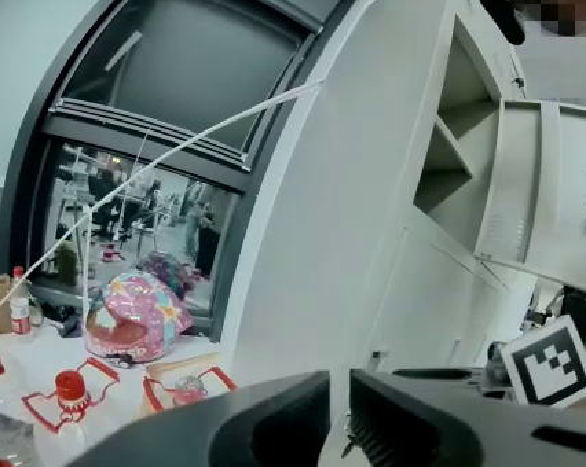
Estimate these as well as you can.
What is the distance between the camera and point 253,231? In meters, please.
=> 0.770
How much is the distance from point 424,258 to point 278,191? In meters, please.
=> 0.414
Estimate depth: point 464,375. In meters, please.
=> 0.132
